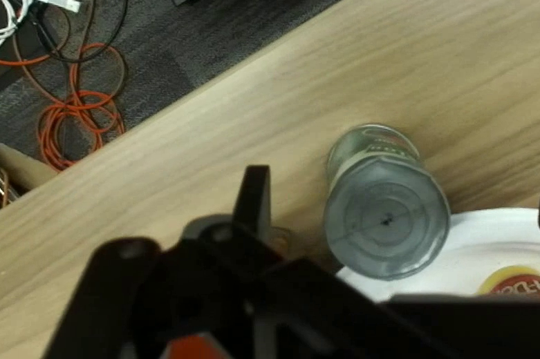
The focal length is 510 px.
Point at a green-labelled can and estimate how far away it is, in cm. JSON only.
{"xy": [388, 212], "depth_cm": 17.6}
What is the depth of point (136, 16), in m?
1.305
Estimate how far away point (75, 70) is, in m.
1.340
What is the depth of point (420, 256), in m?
0.177
